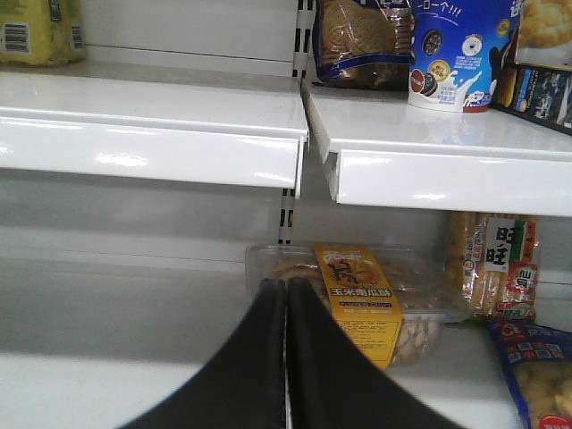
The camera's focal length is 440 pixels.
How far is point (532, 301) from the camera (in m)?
0.586
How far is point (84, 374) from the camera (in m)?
0.471
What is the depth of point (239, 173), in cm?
25.5
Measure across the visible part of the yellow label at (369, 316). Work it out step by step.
True size ≈ 15.9 cm
Edges: (332, 245), (391, 357)
Size in pixels = √((391 - 332)² + (357 - 245)²) = 127 px
